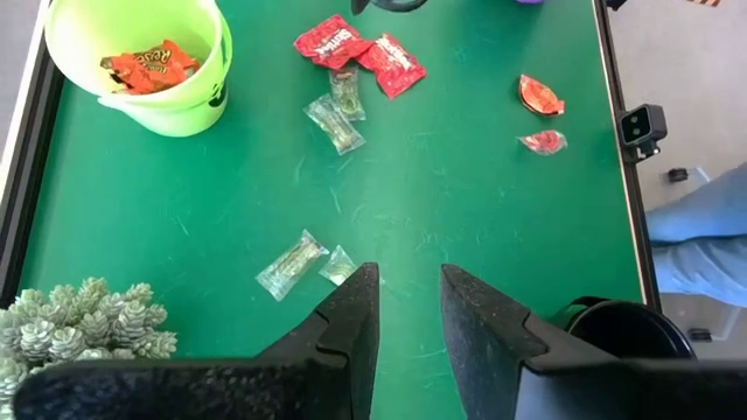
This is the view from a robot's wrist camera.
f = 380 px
Is the spiky pale-green ball-shaped plant located at 89,324 right of the gripper or left of it?
=> The spiky pale-green ball-shaped plant located at 89,324? left.
Up or down, going by the wrist camera, to point the end effector at the spiky pale-green ball-shaped plant located at 89,324?
=> Down, in the camera frame.
Estimate how much forward motion is left before the fingertips come level with the spiky pale-green ball-shaped plant located at 89,324. Roughly is fine.
=> The spiky pale-green ball-shaped plant located at 89,324 is 5 inches ahead.
